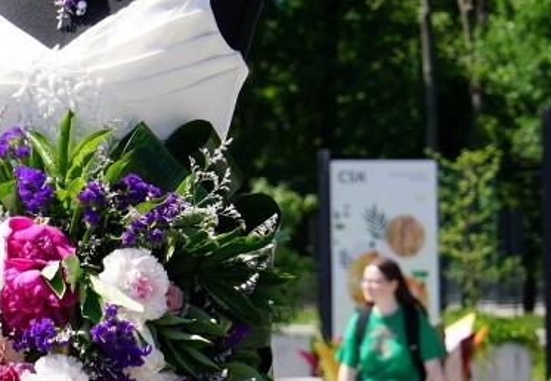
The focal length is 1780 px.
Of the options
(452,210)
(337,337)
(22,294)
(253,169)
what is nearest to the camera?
(22,294)

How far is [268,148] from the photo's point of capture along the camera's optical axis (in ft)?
115

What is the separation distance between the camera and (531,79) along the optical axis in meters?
31.5

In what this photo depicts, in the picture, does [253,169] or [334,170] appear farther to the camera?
[253,169]

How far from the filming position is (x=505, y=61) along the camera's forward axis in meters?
33.9

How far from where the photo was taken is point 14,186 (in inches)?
123

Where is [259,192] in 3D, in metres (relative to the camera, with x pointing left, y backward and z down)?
(0.03, -3.49, 0.00)

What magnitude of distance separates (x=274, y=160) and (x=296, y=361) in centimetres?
748

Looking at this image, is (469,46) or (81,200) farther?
(469,46)

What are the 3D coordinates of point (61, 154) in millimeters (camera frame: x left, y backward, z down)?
(380, -3153, -64)

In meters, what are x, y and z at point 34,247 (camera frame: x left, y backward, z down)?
(0.41, -3.01, 0.10)

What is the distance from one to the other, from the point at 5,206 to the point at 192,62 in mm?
495

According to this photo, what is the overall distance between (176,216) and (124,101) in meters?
0.38

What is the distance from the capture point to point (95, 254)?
3.08 m

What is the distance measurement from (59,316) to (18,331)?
0.07 m

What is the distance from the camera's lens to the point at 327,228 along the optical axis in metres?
16.3

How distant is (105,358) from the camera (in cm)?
296

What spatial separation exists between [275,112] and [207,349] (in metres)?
32.0

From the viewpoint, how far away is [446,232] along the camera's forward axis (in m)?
21.4

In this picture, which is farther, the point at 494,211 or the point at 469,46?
the point at 469,46

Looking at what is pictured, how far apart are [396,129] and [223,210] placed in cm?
3165

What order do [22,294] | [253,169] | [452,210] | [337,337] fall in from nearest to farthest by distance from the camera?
1. [22,294]
2. [337,337]
3. [452,210]
4. [253,169]

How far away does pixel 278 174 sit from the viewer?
115 feet
